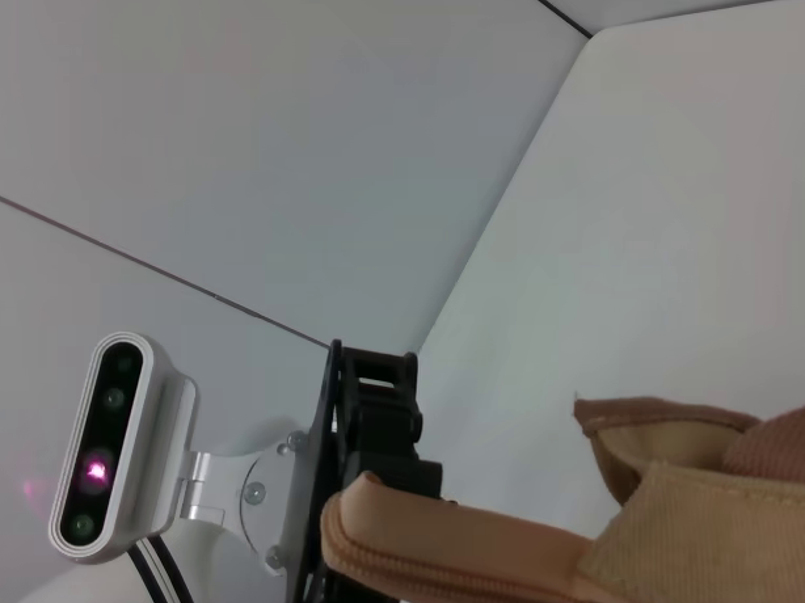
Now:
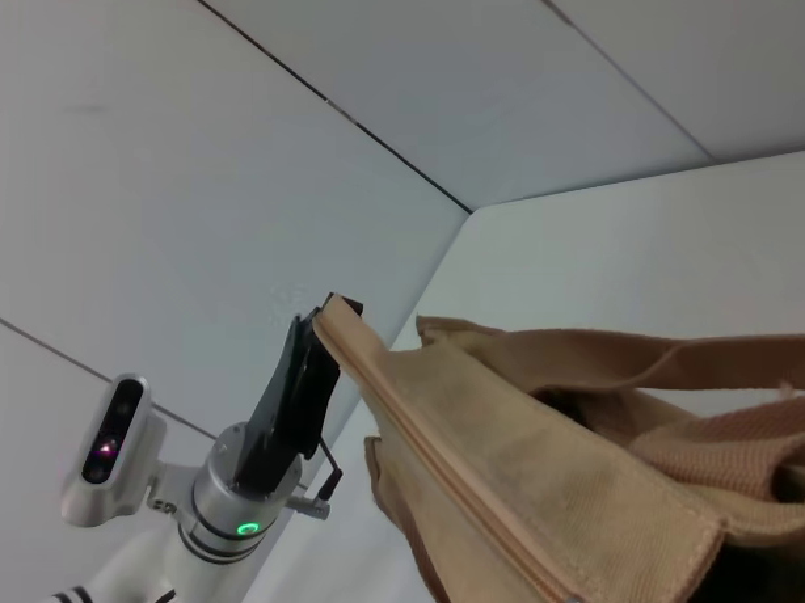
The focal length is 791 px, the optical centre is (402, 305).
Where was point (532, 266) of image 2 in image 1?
[688, 116]
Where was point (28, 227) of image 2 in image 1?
[49, 98]
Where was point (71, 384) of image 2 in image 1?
[127, 282]
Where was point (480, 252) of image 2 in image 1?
[606, 93]
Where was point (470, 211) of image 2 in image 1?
[589, 35]
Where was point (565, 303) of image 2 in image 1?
[744, 173]
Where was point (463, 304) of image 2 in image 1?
[586, 165]
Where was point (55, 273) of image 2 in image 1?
[90, 153]
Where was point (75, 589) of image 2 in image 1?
[153, 548]
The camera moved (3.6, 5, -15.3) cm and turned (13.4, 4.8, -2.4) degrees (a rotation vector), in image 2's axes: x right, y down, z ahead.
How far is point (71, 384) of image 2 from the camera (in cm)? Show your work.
In image 1: (127, 282)
Lens distortion: small
With the camera's turn undone = (127, 282) rotated by (-13.4, -4.8, 2.4) degrees = (41, 458)
Parallax in y = 458 − 384 = 74 px
Pixels from centre = 458 − 305 = 153 px
Depth = (focal length × move down − pixels from centre × move ahead) ÷ parallax = (791 × 5 − 153 × (-15.3)) ÷ 74 = (3955 − (-2340.9)) ÷ 74 = 6295.9 ÷ 74 = 85.1 cm
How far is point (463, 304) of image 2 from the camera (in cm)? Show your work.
In image 1: (586, 165)
Lens distortion: small
With the camera's turn undone = (586, 165) rotated by (-13.4, -4.8, 2.4) degrees = (517, 358)
Parallax in x = 517 − 463 = 54 px
Pixels from centre = 517 − 402 = 115 px
Depth = (focal length × move right − pixels from centre × move ahead) ÷ parallax = (791 × 3.6 − 115 × (-15.3)) ÷ 54 = (2847.6 − (-1759.5)) ÷ 54 = 4607.1 ÷ 54 = 85.3 cm
